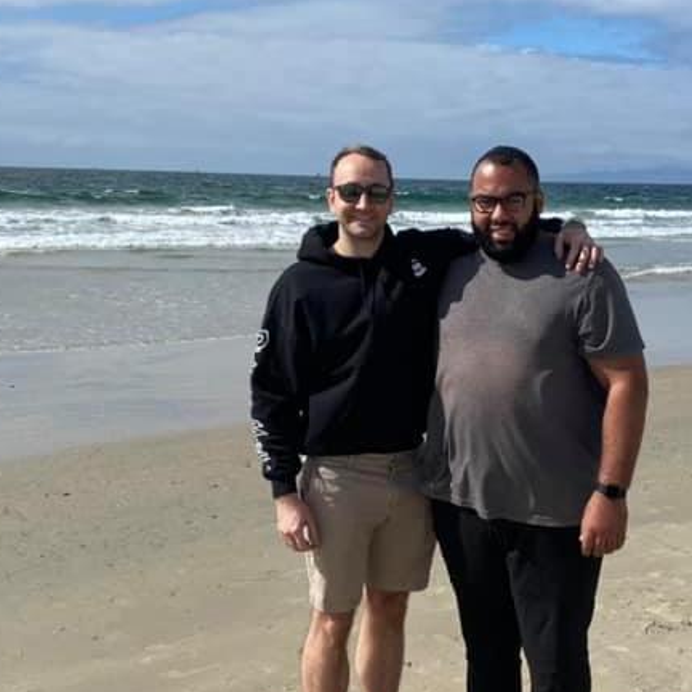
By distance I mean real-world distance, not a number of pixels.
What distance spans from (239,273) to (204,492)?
46.2 feet

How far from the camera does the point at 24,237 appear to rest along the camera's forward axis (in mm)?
28459

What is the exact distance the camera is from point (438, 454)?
3503 millimetres

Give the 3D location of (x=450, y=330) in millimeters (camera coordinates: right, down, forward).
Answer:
(294, -42, 3421)

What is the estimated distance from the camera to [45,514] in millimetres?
6612

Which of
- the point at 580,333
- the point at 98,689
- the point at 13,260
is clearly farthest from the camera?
the point at 13,260

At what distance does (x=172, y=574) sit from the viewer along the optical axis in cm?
567

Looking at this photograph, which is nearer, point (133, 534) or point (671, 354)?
point (133, 534)

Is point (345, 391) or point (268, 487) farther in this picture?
point (268, 487)

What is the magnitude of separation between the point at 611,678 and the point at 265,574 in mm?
1832

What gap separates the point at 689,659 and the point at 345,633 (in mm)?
1582

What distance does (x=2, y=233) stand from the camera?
29414 millimetres

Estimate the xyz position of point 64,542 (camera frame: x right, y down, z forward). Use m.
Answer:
(-1.39, 0.97, 6.17)

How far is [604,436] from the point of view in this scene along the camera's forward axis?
326 cm

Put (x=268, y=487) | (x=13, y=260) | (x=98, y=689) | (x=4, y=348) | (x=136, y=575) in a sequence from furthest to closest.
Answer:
(x=13, y=260)
(x=4, y=348)
(x=268, y=487)
(x=136, y=575)
(x=98, y=689)

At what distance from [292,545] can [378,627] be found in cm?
46

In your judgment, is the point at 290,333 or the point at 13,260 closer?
the point at 290,333

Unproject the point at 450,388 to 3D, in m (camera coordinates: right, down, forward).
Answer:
(0.29, 0.12, 3.40)

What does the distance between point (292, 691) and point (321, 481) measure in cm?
120

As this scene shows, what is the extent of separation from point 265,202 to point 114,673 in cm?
4681

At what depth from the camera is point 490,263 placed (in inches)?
135

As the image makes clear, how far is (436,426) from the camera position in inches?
137

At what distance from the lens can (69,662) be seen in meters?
4.68
